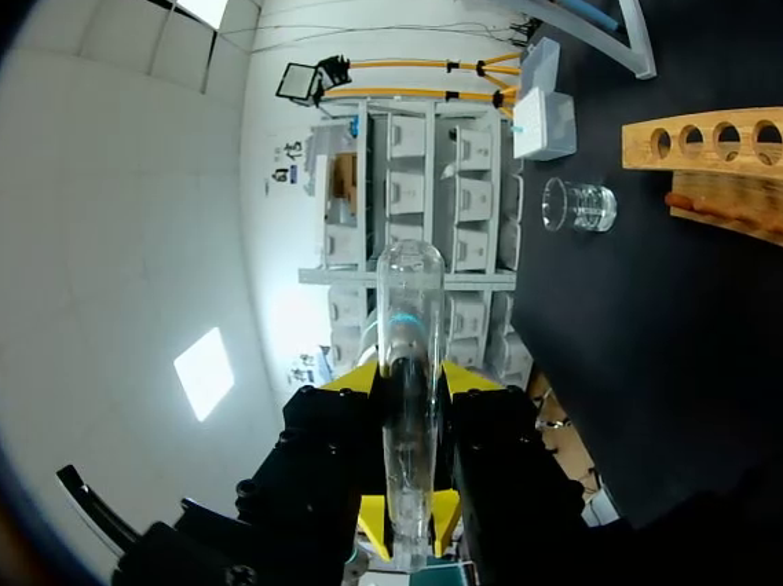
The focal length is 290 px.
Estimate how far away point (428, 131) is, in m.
1.67
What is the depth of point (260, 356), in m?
2.69
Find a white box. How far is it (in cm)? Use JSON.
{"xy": [403, 185], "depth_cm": 174.6}
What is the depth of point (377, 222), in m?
2.24
